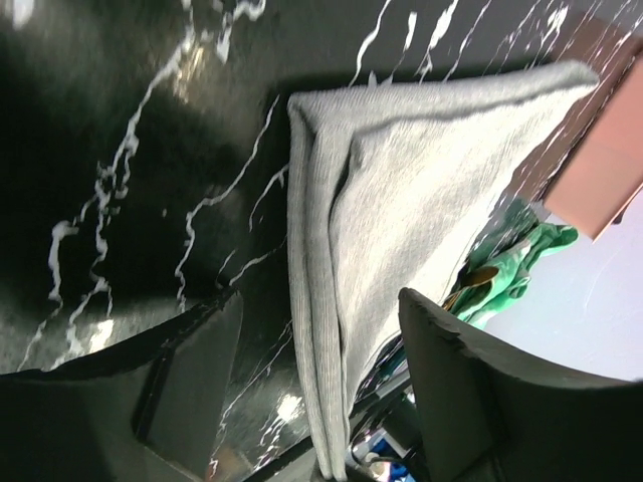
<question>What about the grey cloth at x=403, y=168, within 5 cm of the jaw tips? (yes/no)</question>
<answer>no</answer>
